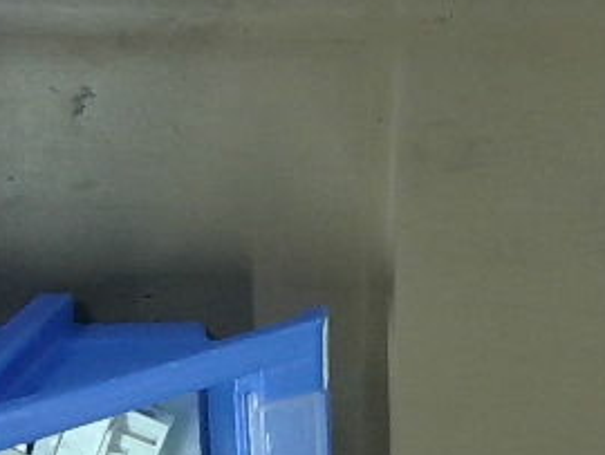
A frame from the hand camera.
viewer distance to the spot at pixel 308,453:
0.357 meters
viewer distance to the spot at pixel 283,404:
0.350 meters
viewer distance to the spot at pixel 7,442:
0.297 meters
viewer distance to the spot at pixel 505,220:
0.408 meters
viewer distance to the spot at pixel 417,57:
0.396 meters
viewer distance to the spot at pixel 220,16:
0.397 meters
